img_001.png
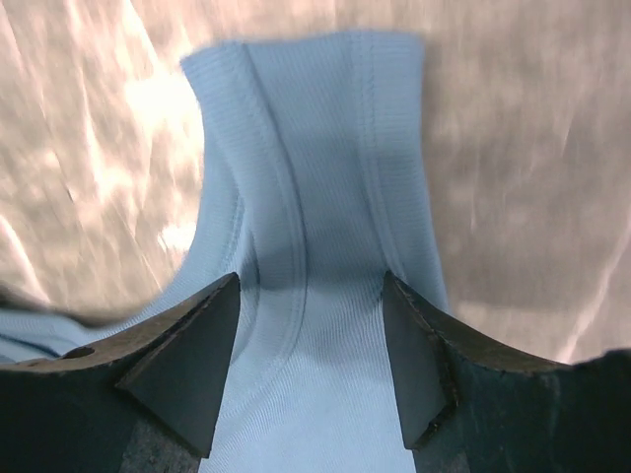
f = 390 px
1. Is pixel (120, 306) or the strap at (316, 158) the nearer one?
The strap at (316, 158).
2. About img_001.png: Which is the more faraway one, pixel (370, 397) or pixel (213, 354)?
Pixel (370, 397).
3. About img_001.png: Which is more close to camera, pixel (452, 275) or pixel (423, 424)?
Pixel (423, 424).
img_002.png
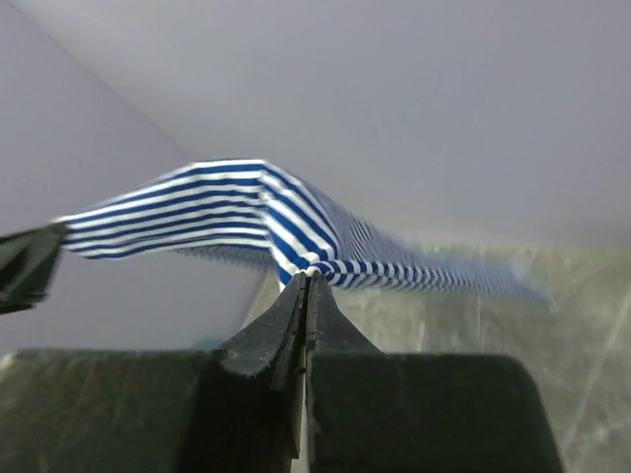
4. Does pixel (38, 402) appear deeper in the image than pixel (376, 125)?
No.
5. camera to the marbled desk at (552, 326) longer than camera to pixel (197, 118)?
No.
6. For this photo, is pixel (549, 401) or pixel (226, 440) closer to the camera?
Pixel (226, 440).
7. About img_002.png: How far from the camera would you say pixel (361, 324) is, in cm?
Around 77.4 cm.
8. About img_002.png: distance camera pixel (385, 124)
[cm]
Around 55.3 cm.
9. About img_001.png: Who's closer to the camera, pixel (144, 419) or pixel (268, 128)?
Pixel (144, 419).
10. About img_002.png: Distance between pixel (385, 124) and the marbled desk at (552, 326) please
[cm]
Around 39.0 cm.
